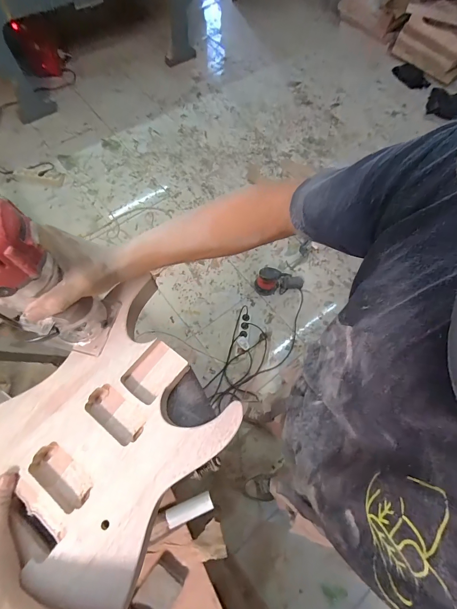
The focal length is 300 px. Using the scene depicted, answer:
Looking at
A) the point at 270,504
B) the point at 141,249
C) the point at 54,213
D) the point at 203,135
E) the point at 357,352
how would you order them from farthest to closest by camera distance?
the point at 203,135, the point at 54,213, the point at 270,504, the point at 141,249, the point at 357,352

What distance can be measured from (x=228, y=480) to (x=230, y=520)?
0.131 m

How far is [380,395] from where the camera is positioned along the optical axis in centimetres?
24.8

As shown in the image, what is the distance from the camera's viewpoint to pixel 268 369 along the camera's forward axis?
142.8cm

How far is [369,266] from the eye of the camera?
0.277 meters

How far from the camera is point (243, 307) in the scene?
4.968 feet

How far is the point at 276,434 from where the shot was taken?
127.6 centimetres

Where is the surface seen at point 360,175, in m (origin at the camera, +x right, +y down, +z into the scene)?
(0.125, -0.122, 0.282)

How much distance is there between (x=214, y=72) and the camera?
2.186 metres

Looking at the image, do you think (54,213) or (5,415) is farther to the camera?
(54,213)

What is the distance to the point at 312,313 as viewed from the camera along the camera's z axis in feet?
5.071

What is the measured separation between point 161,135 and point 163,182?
14.64 inches

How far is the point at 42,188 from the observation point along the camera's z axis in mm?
1744

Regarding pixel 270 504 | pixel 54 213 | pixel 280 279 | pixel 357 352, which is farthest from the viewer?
pixel 54 213

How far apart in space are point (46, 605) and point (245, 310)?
1269mm

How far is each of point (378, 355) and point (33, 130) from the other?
2.481 meters

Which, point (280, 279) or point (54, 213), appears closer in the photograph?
point (280, 279)

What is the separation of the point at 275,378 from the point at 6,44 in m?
2.317

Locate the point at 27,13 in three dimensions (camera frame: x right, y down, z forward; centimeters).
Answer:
(-105.3, -153.1, 157.5)

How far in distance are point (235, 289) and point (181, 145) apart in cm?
106.9

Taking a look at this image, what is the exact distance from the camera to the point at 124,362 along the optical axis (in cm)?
41.0

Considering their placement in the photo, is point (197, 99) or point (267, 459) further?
point (197, 99)

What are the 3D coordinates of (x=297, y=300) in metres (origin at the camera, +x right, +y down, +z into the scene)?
(0.358, -0.021, 1.557)
